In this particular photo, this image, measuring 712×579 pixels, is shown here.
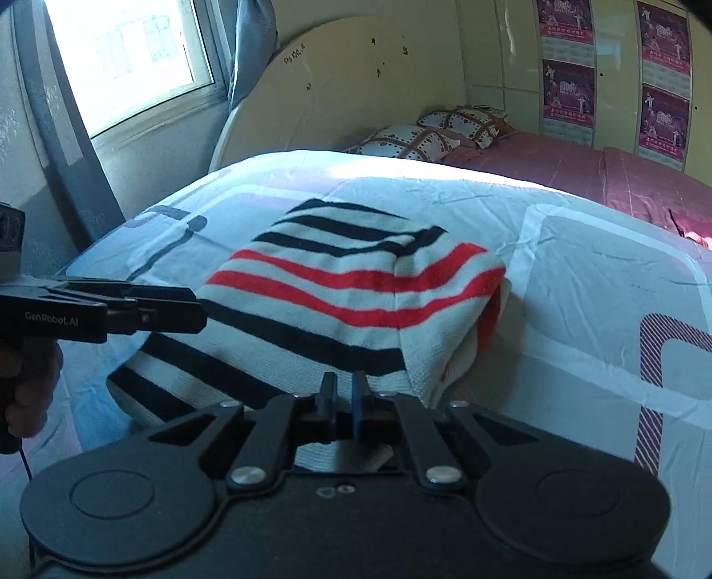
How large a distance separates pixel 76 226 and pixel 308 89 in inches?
36.31

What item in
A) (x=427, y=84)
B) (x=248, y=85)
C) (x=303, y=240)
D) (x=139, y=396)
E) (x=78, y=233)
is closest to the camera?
(x=139, y=396)

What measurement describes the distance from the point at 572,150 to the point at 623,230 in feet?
4.891

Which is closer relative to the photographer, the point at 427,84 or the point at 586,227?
the point at 586,227

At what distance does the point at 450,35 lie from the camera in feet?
5.482

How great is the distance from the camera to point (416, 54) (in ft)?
4.728

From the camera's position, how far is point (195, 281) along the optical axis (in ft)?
1.149

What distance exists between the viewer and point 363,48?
3.797 ft

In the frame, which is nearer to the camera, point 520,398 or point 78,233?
point 520,398

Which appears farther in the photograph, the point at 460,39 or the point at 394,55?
the point at 460,39

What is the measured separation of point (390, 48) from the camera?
4.205 ft

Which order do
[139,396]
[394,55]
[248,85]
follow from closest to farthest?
[139,396] → [248,85] → [394,55]

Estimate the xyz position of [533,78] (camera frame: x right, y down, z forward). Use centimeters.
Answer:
(131.0, -160.7, 171.8)

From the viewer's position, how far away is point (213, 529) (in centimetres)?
4.4

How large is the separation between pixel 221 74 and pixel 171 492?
1.237 meters

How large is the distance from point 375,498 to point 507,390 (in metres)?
0.181

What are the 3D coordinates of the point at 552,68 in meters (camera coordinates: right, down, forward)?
(1.411, -1.638, 1.568)

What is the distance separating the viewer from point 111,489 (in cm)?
4.5

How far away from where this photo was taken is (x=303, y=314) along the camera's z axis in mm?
222

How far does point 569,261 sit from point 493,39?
2.464m

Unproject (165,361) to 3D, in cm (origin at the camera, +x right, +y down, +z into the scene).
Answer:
(-13.0, 4.1, 20.6)

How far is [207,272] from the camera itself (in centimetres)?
35.9

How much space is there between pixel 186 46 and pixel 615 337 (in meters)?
1.301
